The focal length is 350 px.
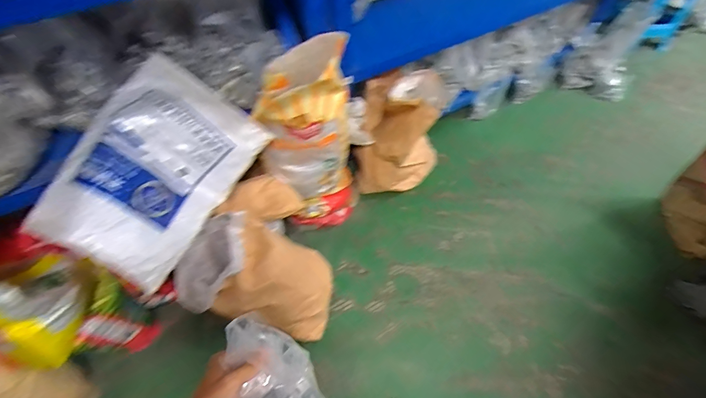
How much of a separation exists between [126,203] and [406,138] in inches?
36.21

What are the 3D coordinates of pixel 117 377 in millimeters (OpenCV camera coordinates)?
(-854, 646, 1272)

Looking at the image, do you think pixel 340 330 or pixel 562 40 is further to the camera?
pixel 562 40

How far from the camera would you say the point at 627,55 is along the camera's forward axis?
2225 mm

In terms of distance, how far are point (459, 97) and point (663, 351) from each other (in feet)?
4.460

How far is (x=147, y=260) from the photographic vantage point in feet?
2.917

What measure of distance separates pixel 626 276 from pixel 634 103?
119.4cm

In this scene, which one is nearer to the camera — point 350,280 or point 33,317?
point 33,317

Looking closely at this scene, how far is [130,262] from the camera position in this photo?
2.844ft

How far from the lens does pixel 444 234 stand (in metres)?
1.529

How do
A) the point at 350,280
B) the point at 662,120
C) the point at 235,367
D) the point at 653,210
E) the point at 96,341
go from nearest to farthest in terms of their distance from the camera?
the point at 235,367, the point at 96,341, the point at 350,280, the point at 653,210, the point at 662,120

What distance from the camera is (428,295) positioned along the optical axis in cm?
140.5

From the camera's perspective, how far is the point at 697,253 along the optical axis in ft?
4.924

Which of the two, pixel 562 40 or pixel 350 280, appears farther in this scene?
pixel 562 40

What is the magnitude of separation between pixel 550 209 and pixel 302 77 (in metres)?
1.243

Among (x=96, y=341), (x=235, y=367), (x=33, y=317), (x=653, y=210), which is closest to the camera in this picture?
(x=235, y=367)

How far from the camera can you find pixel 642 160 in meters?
1.807

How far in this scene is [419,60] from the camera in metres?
1.494

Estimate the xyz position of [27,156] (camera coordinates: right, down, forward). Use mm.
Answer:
(-923, -120, 1009)

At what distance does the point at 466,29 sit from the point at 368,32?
1.747 feet

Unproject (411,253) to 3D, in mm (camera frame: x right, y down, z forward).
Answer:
(249, 232, 1478)

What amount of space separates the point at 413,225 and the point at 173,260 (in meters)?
0.954

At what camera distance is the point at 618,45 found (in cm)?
211.2
